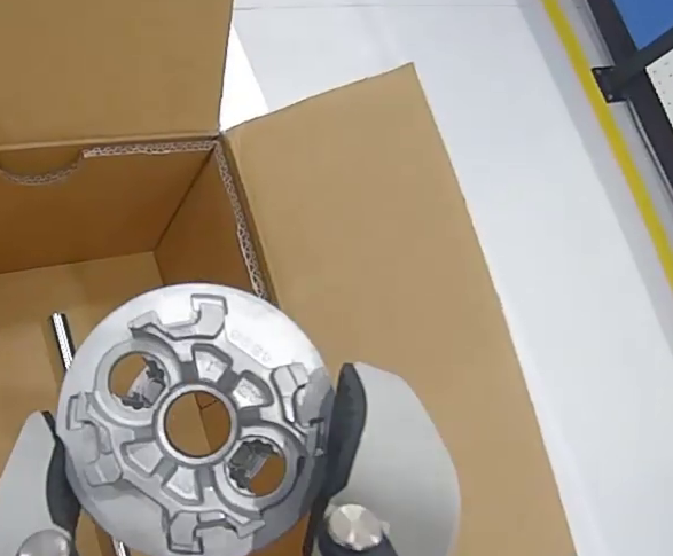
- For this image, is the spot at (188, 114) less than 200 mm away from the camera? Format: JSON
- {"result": false}
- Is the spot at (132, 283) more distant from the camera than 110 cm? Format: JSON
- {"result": false}
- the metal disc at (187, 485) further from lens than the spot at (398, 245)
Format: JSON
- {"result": false}
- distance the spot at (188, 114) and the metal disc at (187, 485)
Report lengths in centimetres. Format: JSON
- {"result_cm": 28.8}
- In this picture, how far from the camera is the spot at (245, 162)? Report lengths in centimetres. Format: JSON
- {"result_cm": 35.7}
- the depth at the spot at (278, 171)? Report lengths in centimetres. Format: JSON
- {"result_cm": 35.7}
